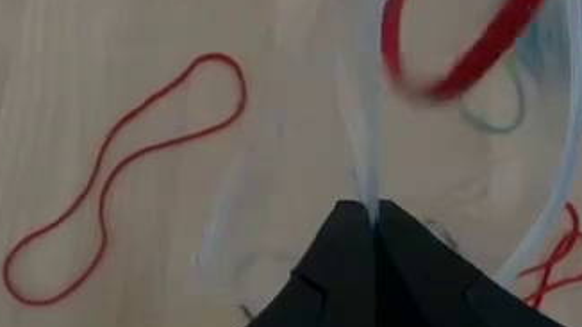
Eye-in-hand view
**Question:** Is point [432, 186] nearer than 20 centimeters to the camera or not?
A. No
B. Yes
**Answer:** A. No

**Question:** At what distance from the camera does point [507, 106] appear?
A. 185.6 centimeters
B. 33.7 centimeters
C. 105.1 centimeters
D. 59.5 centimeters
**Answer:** B. 33.7 centimeters

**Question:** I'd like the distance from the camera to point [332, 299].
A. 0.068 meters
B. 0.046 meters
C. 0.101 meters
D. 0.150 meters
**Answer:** A. 0.068 meters

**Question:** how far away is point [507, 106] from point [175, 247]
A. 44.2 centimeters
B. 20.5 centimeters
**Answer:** B. 20.5 centimeters

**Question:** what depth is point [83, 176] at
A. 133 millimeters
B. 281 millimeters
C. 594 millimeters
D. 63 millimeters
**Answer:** B. 281 millimeters

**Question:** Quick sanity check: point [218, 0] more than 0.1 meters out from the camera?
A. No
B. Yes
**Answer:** B. Yes

